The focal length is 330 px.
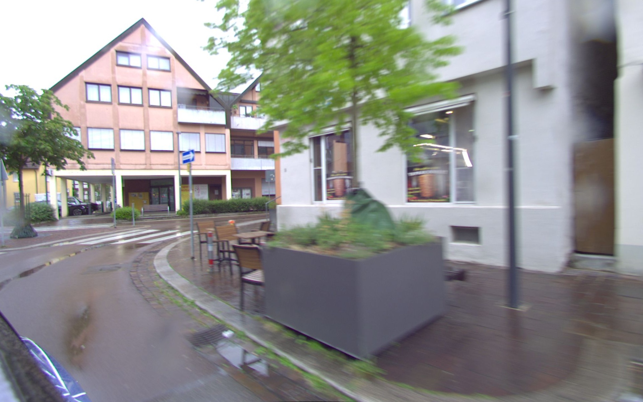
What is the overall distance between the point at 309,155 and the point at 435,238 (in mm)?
6281

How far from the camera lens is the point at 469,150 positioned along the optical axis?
20.8 feet

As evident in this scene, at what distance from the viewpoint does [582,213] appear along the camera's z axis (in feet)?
18.4

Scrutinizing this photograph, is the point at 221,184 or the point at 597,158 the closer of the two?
the point at 597,158

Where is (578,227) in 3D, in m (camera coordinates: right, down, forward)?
(4.42, 0.45, 5.64)

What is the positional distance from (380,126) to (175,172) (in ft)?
73.9

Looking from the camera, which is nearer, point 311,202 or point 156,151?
point 311,202

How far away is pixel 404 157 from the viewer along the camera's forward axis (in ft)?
23.9

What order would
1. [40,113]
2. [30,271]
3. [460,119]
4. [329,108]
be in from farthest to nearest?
[40,113], [30,271], [460,119], [329,108]

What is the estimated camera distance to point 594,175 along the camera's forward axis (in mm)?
5399

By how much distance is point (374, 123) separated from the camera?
768cm

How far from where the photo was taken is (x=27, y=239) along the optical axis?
13310 millimetres

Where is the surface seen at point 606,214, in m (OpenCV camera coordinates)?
(4.63, 0.22, 5.32)

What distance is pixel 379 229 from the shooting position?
320 centimetres

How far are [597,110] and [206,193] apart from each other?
28.0 meters

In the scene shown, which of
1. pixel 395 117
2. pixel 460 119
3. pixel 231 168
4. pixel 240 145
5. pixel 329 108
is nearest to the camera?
pixel 329 108

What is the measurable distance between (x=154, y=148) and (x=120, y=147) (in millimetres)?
2270

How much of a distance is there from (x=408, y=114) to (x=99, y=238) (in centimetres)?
1380

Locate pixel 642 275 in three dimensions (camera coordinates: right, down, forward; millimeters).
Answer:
(4673, 1057, 4787)

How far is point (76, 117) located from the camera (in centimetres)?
2364

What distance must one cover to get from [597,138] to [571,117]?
19.4 inches

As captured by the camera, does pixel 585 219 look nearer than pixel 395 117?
No

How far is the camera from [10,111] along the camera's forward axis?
1344 centimetres
